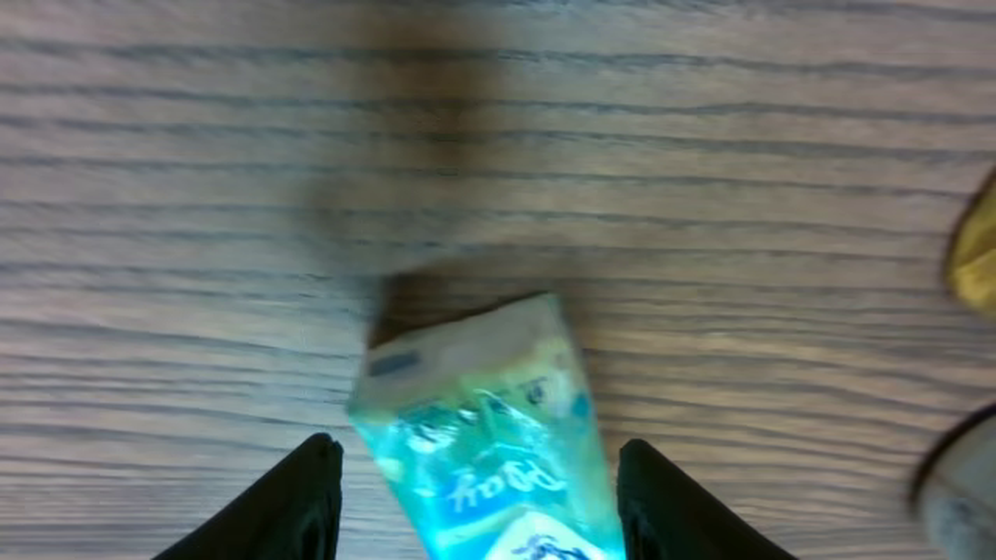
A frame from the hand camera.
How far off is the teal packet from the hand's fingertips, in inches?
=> 0.4
